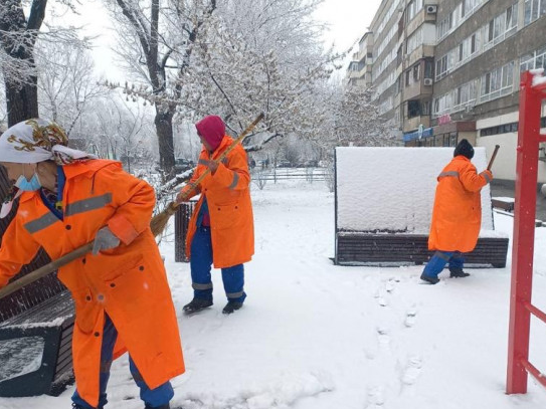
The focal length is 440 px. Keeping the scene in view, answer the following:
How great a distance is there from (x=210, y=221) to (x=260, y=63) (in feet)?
27.3

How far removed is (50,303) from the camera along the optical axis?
10.5ft

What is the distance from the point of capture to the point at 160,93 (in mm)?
12034

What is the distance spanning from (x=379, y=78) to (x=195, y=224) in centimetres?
5215

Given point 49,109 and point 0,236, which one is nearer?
point 0,236

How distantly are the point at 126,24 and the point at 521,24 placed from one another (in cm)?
1790

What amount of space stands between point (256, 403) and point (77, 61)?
24.8 meters

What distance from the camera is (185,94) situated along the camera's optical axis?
472 inches

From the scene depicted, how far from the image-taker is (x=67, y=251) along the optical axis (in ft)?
6.86

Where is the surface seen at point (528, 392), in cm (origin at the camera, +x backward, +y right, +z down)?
(-247, 147, 108)

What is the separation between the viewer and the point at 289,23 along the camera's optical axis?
15526mm

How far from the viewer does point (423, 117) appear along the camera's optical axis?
3440cm

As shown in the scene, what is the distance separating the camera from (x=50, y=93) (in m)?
21.2

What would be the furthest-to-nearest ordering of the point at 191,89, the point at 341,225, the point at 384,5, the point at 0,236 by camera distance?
the point at 384,5 → the point at 191,89 → the point at 341,225 → the point at 0,236

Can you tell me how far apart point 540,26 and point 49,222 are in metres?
22.8

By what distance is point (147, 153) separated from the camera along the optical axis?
26694 millimetres

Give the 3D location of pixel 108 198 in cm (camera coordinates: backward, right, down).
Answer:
(-203, -75, -3)

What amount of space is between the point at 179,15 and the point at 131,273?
13.1 m

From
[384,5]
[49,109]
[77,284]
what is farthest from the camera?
[384,5]

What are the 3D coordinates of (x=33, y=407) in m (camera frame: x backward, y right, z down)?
(-2.53, -1.35, 1.15)

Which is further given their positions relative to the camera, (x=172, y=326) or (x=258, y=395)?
(x=258, y=395)

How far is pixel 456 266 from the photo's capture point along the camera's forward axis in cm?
481

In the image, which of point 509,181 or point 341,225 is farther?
point 509,181
